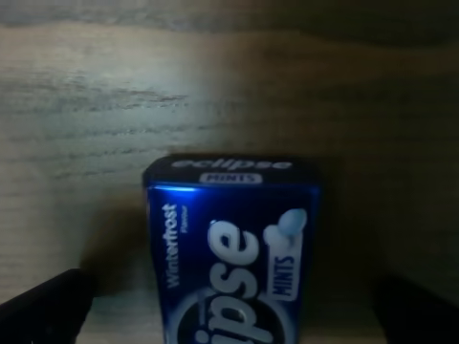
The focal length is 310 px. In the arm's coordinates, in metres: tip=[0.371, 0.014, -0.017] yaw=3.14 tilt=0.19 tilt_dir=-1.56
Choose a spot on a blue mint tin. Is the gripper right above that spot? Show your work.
Blue mint tin: pixel (233, 243)
Where the gripper would land: (237, 271)
Gap right in the picture ≈ 0.000 m
Gap up in the picture ≈ 0.026 m
Picture right, in the arm's axes = (cos(yaw), sin(yaw)) = (cos(3.14), sin(3.14)) = (-1.000, 0.002)
Picture up, in the arm's axes = (-sin(yaw), cos(yaw)) = (-0.002, -1.000)
Move = gap right × picture right + gap up × picture up = 0.000 × (-1.000, 0.002) + 0.026 × (-0.002, -1.000) = (0.000, -0.026) m
New position = tip + move = (0.371, 0.014) + (0.000, -0.026) = (0.371, -0.012) m
Length of the move = √(0.000² + (-0.026)²) = 0.026 m
Lined up (within 0.02 m)? 0.026 ≥ 0.02, so no
